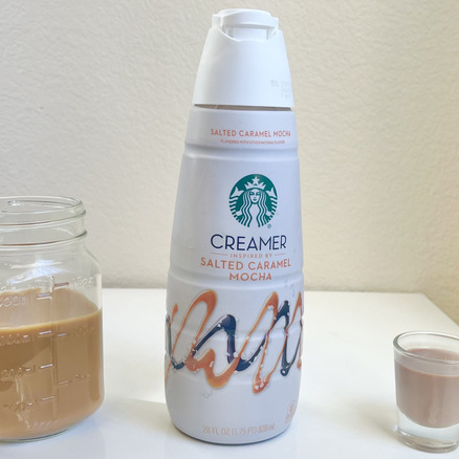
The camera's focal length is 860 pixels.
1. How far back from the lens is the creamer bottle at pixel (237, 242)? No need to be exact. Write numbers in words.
Eighteen inches.
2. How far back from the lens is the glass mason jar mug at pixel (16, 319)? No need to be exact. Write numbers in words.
Nineteen inches.
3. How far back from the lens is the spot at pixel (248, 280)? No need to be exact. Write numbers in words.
Eighteen inches.
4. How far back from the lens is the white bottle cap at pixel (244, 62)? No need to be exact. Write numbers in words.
Eighteen inches.
